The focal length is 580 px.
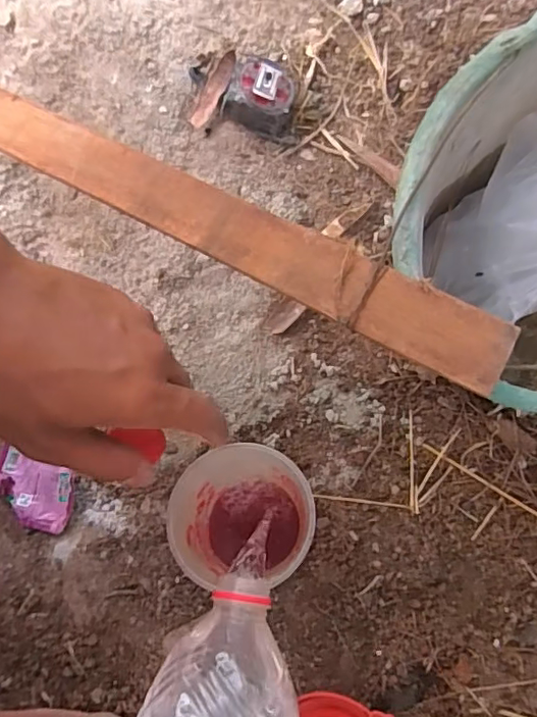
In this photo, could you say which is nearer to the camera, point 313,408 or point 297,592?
point 297,592

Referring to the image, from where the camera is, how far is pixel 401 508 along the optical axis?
47.0 centimetres

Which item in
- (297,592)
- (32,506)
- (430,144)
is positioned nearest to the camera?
(430,144)

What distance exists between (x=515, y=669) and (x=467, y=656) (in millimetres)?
39

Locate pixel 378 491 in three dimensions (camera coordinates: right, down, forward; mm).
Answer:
(95, 112, 476)

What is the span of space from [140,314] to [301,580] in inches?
10.67

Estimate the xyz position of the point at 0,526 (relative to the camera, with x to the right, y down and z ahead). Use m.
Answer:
(-0.219, 0.141, 0.503)

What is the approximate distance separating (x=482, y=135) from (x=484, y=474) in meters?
0.281

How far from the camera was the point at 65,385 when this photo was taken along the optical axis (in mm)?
260

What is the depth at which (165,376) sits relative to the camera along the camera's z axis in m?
0.289

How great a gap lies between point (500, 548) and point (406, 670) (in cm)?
12.9

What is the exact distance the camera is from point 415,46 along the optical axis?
0.636 metres

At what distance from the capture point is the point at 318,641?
0.438m

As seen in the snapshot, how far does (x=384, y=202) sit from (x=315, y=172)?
0.080 meters

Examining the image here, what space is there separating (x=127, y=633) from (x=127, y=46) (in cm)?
57.6

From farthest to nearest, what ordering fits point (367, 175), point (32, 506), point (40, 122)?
point (367, 175), point (32, 506), point (40, 122)

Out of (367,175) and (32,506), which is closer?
(32,506)

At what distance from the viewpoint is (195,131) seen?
0.607 meters

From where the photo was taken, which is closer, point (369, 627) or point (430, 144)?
point (430, 144)

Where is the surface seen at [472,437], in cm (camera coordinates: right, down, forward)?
(18.2, 7.0, 49.2)

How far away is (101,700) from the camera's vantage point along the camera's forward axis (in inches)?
17.41

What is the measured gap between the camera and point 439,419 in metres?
0.499

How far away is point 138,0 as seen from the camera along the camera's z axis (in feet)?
2.148
